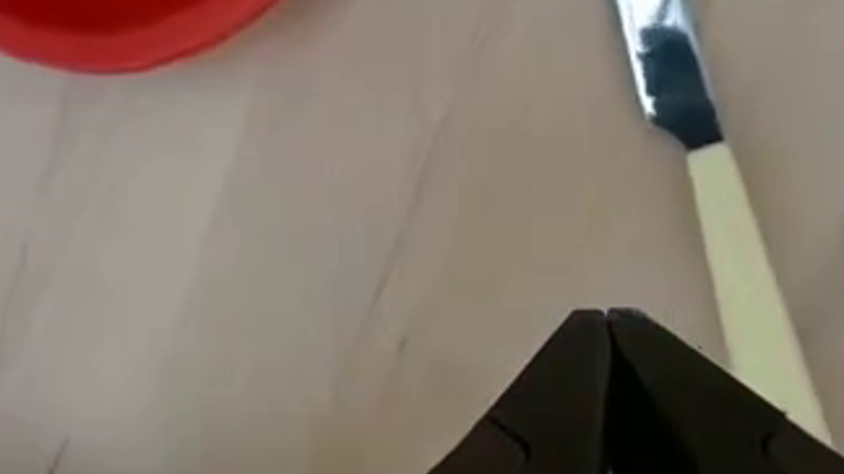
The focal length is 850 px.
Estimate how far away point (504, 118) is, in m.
0.209
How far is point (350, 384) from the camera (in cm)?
22.5
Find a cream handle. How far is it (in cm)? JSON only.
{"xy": [764, 350], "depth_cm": 21.1}
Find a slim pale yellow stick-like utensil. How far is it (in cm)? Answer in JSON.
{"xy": [660, 32], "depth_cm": 20.0}
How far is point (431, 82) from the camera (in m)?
0.209
